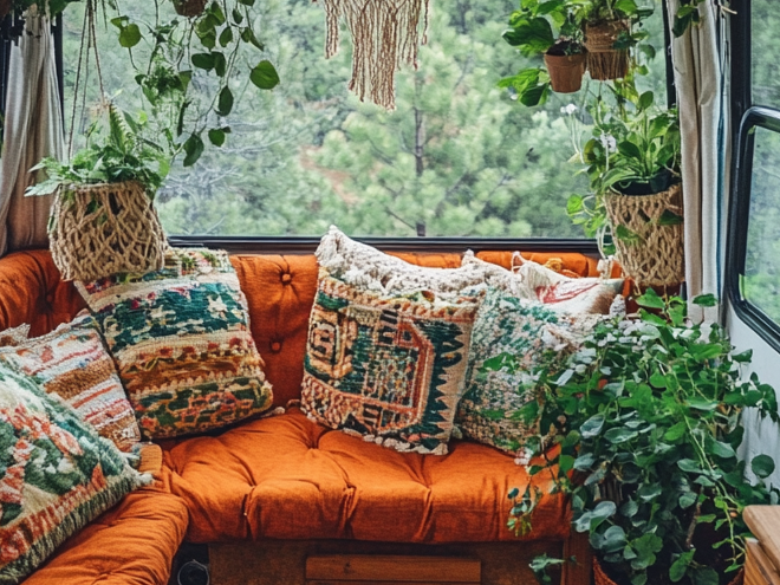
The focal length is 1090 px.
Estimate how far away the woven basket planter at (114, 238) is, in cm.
308.2
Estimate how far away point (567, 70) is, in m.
2.96
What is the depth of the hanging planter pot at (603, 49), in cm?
288.7
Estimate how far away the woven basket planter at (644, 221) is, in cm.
312.7
